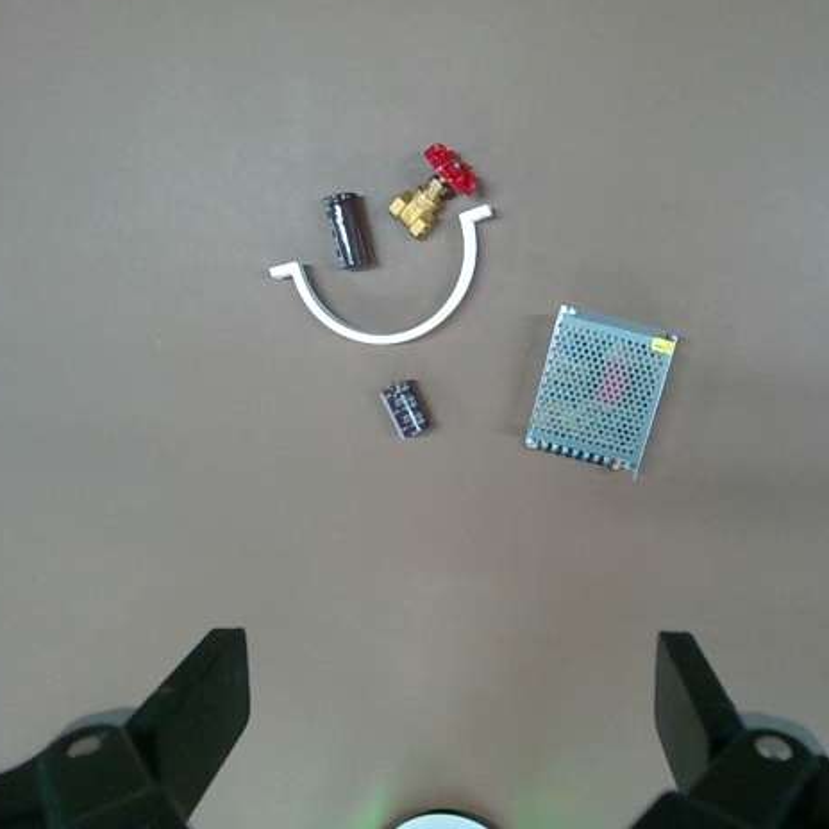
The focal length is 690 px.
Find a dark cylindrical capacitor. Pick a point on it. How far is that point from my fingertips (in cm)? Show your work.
Where the fingertips would meet: at (451, 669), depth: about 16.4 cm
Dark cylindrical capacitor: at (343, 208), depth: about 58.0 cm
Forward = object depth - fingertip depth = 58.0 - 16.4 = 41.6 cm
Right of the fingertips: about -11.7 cm
Down from the fingertips: about -23.0 cm
Distance = sqrt(forward^2 + right^2 + down^2) = sqrt(41.6^2 + (-11.7)^2 + (-23.0)^2) = 49.0 cm
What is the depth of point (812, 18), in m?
0.559
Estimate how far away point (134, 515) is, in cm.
67.3
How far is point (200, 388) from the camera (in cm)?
64.6
